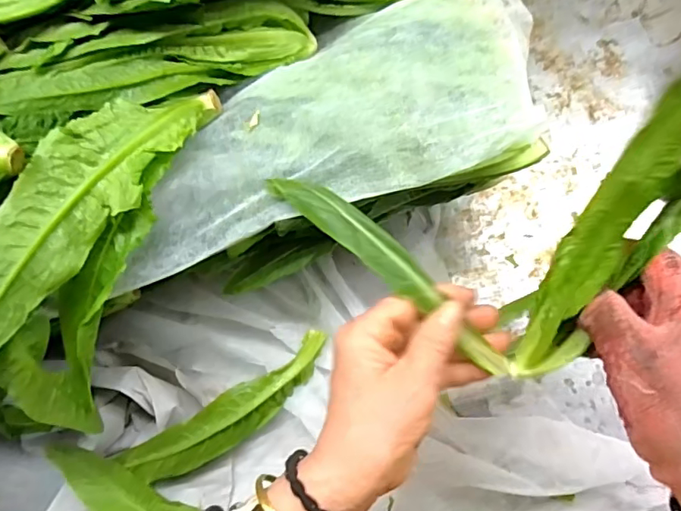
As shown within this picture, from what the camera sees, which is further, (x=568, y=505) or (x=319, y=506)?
(x=568, y=505)

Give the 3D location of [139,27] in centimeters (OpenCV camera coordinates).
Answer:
(-13.1, -14.8, 34.2)

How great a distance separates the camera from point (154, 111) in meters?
0.337

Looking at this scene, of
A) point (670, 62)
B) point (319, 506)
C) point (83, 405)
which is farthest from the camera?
point (670, 62)

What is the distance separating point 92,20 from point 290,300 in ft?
0.819

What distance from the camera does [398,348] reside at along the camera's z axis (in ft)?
1.005

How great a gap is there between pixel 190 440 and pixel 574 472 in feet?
0.976

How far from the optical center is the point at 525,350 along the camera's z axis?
1.072ft

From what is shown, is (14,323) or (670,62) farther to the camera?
(670,62)

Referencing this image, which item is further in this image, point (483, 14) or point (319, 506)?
point (483, 14)

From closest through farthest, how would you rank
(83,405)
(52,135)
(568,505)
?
(52,135)
(83,405)
(568,505)

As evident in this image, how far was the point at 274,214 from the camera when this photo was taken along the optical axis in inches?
13.18

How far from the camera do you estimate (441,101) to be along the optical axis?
0.329 metres

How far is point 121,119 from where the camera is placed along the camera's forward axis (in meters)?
0.326

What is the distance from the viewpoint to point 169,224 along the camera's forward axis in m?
0.341

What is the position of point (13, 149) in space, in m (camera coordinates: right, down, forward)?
(-0.193, -0.062, 0.310)

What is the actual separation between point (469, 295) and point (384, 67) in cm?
15.6

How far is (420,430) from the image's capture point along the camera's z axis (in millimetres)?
282

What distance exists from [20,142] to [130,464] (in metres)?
0.251

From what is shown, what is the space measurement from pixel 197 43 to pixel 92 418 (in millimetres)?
264

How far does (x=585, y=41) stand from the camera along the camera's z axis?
519 mm

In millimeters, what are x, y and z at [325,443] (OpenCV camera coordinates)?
(-8, 104, 289)
